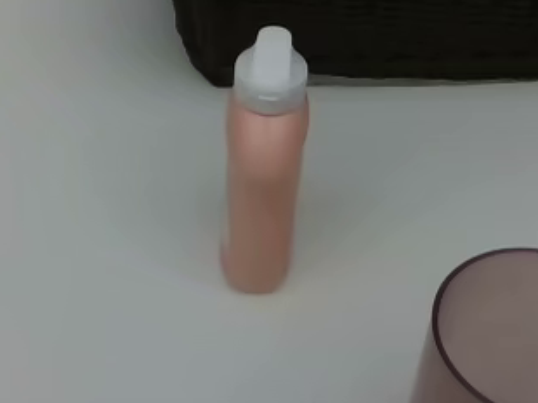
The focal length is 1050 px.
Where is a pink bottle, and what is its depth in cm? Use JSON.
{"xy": [264, 186], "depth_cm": 41.9}
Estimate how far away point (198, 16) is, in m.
0.51
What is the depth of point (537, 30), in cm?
53.0
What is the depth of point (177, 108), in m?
0.55
